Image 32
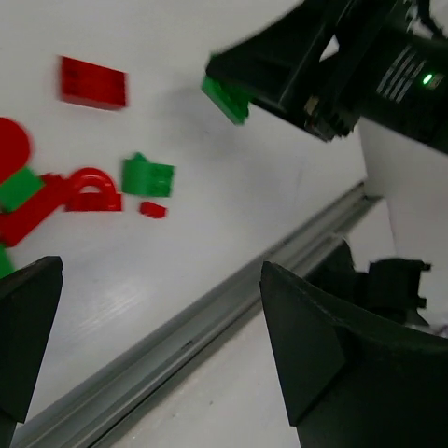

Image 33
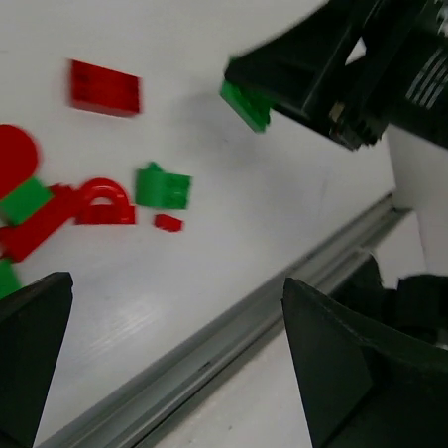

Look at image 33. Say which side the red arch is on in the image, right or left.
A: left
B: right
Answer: A
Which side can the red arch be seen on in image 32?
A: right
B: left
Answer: B
